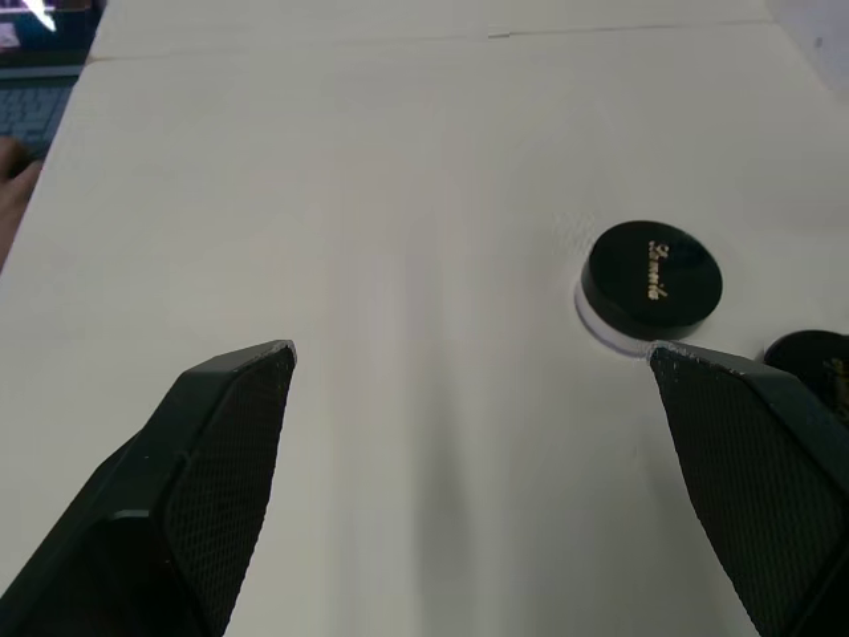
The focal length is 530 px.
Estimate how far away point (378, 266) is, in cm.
24.6
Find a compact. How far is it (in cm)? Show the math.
Position in the image: (650, 284)
Edge pixels: (595, 335), (693, 237)
Size in the image = √((693 − 595)² + (335 − 237)²) = 139 px
Actual size ≈ 5.7 cm
Depth = focal length × actual size ÷ size in the image = 530 × 5.7 ÷ 139 = 21.7 cm
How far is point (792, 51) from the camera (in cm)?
32.5
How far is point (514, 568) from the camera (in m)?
0.175
